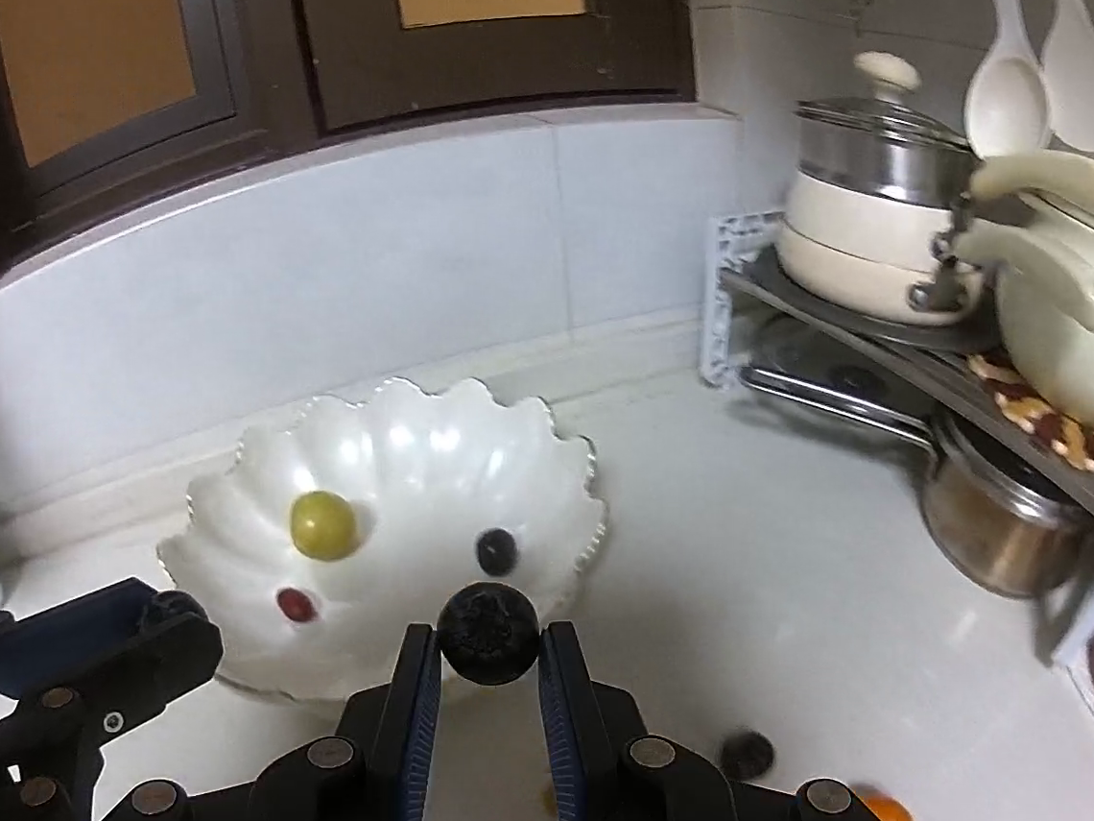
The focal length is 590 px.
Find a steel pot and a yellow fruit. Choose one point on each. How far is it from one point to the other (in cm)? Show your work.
Steel pot: pixel (984, 533), depth ≈ 29.1 cm
Yellow fruit: pixel (322, 524), depth ≈ 38.1 cm
Offset in the image plane ≈ 44.0 cm
Depth offset = 38.1 − 29.1 = 9.0 cm
Straight-line distance = √(offset in the image plane² + depth offset²) = √(44.0² + 9.0²) = 44.9 cm
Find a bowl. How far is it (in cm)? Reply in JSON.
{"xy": [429, 472], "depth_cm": 45.3}
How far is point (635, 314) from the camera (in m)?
0.528
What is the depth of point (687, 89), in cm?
46.3
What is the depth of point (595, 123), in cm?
40.9
